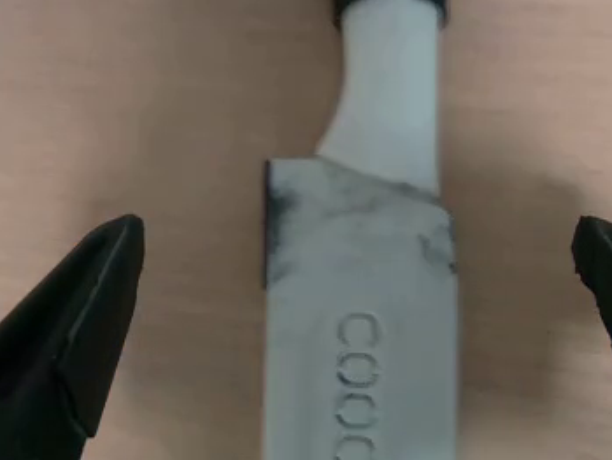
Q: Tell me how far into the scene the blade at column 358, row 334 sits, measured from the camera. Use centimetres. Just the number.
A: 12.2
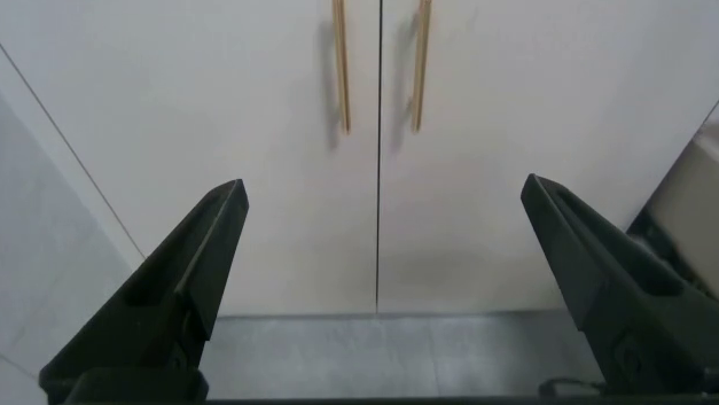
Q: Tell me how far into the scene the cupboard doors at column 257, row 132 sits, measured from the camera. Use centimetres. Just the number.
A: 45.6
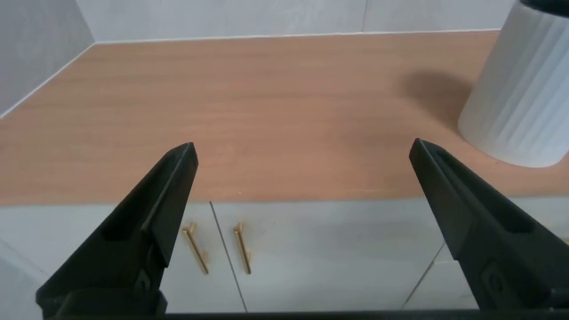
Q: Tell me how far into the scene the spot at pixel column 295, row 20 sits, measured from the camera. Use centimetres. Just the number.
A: 80.2
